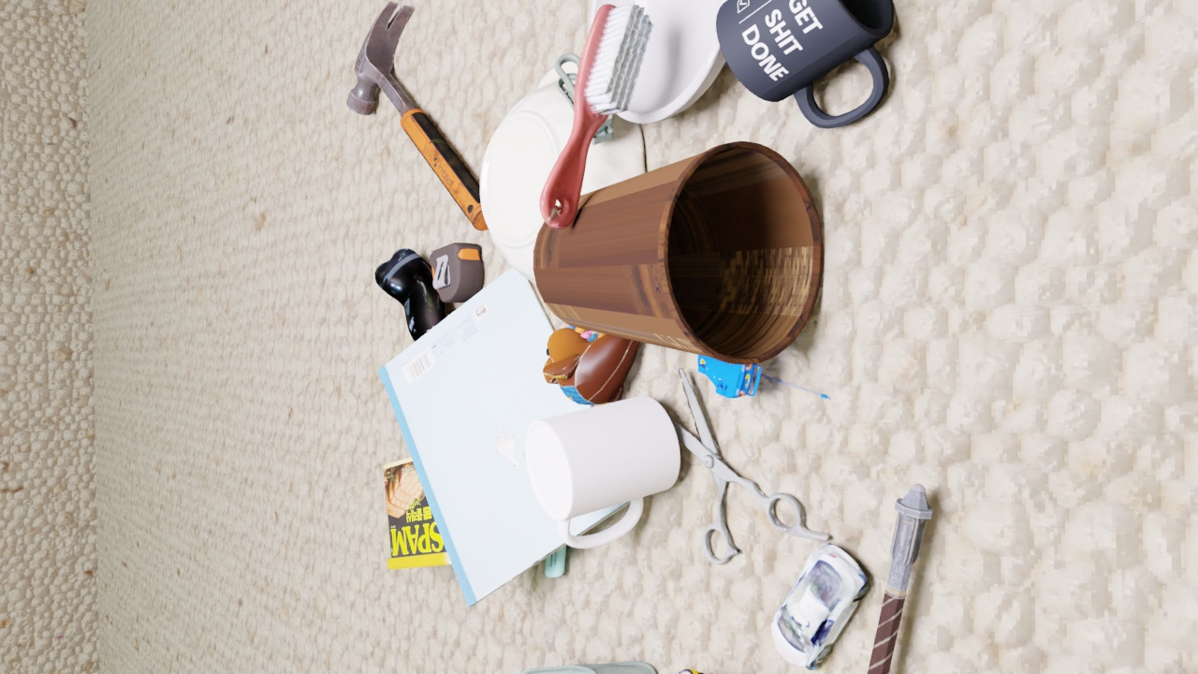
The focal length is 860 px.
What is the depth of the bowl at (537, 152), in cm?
72.0
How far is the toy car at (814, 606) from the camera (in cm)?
54.2
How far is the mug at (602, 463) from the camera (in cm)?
64.0
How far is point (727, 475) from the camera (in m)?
0.594
